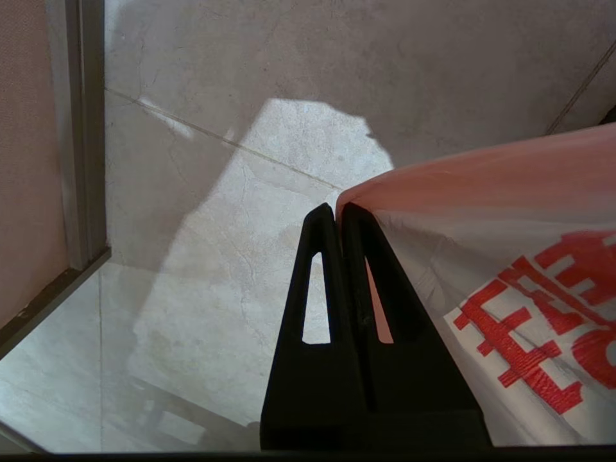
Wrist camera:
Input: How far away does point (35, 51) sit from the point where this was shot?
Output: It's roughly 26.3 cm from the lens.
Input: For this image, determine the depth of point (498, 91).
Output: Maybe 27.9 cm.
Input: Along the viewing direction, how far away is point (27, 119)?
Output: The depth is 27.7 cm.
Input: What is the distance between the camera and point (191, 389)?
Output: About 55.3 cm.
